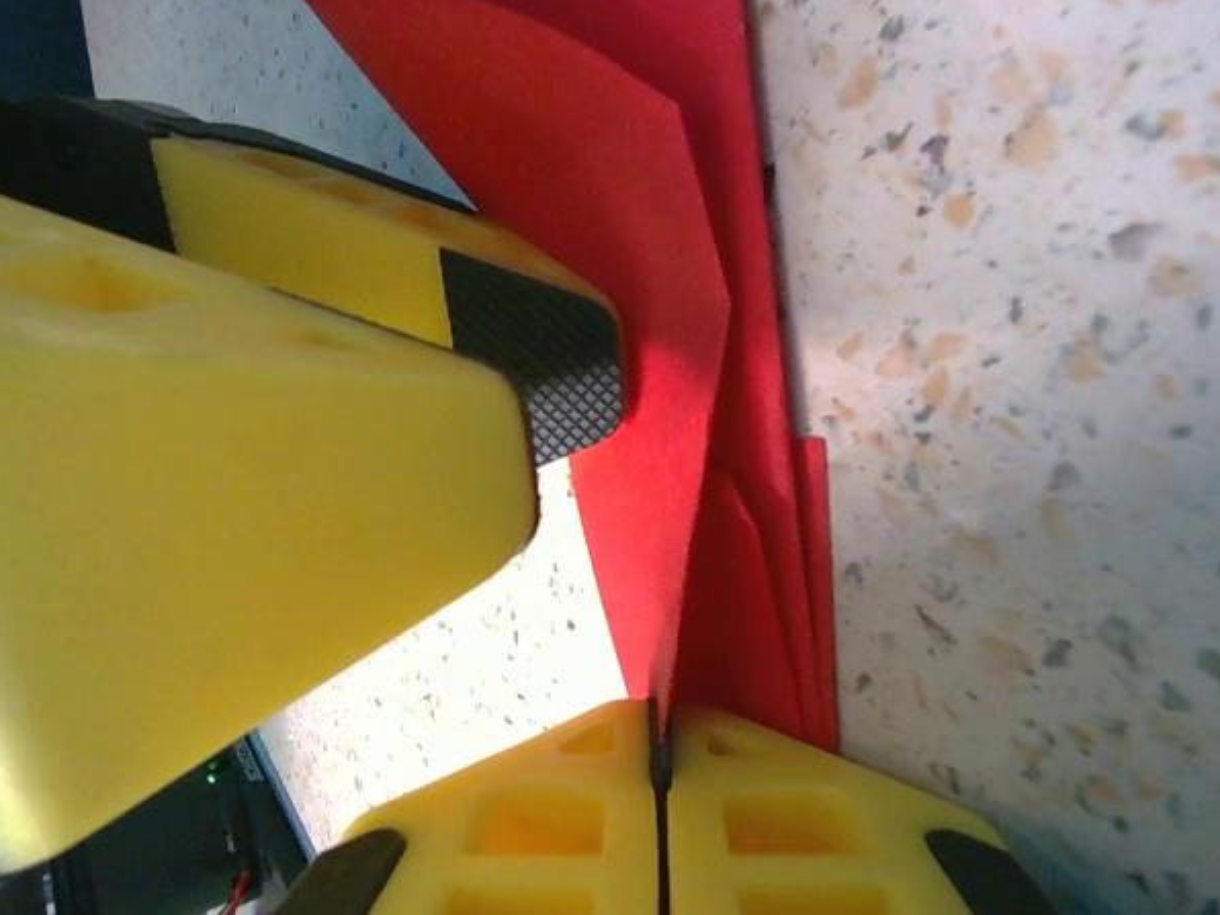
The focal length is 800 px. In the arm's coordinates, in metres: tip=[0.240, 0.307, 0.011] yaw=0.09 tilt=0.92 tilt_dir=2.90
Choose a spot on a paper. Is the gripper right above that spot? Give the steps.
Paper: pixel (649, 218)
Going straight down, the gripper lands at: (705, 726)
Offset right in the image ~ -0.002 m
Offset up in the image ~ 0.059 m
Image right, in the arm's axes = (cos(yaw), sin(yaw)) = (cos(0.09), sin(0.09)) = (0.996, 0.090)
Image up, in the arm's axes = (-sin(yaw), cos(yaw)) = (-0.090, 0.996)
Move = offset right * image right + offset up * image up = -0.002 * (0.996, 0.090) + 0.059 * (-0.090, 0.996) = (-0.007, 0.059) m
Target = tip + move = (0.240, 0.307) + (-0.007, 0.059) = (0.233, 0.366) m
Length of the move = sqrt((-0.007)**2 + 0.059**2) = 0.059 m
Lined up (within 0.02 m)? 0.059 >= 0.02, so no
